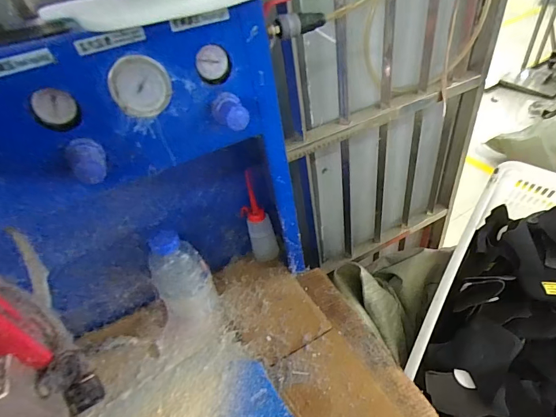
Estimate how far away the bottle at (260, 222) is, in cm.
66.1
